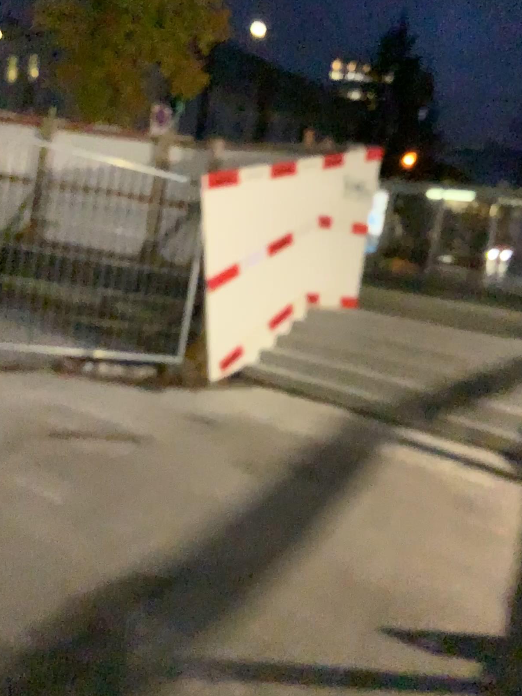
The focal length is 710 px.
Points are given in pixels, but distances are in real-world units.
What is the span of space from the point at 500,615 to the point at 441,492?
1.71 m

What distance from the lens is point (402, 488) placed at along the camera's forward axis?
4.73 meters

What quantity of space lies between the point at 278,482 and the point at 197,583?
151 cm

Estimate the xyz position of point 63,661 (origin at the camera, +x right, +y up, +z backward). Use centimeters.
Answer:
(-65, -104, -230)

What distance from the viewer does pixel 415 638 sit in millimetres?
2755

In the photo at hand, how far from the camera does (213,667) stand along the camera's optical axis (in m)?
2.36

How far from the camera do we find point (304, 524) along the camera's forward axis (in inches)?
147

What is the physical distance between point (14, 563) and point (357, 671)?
143 centimetres

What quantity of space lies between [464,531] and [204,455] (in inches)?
66.6

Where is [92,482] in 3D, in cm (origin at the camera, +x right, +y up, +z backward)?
(-93, -74, -387)

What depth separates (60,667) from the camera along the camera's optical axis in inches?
89.4

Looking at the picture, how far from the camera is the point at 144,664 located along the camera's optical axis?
234 centimetres

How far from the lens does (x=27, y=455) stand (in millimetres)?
4157

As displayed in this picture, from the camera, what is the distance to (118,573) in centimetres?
290

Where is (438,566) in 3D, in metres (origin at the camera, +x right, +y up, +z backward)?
(0.88, -1.09, -3.48)

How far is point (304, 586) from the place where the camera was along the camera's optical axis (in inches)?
120
